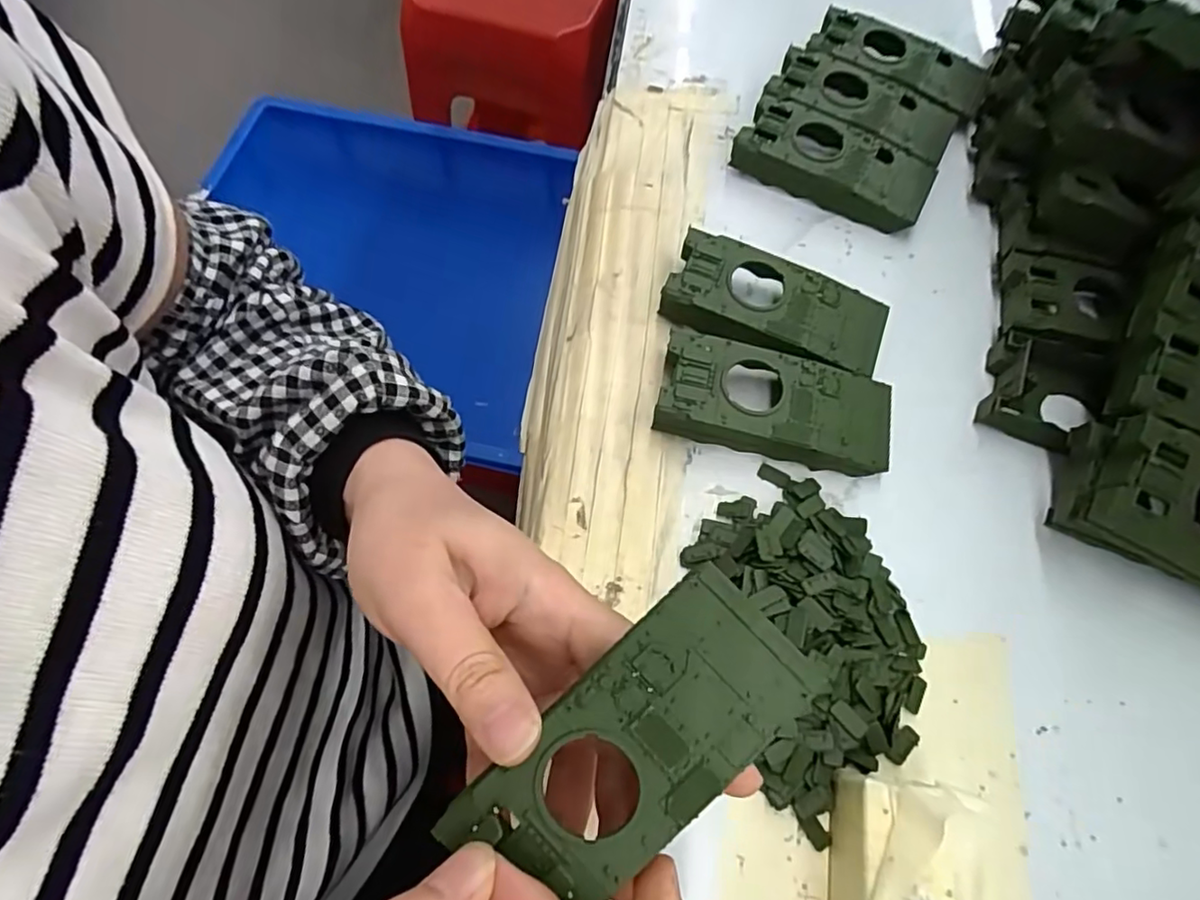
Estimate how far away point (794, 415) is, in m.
0.262
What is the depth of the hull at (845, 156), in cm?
33.1
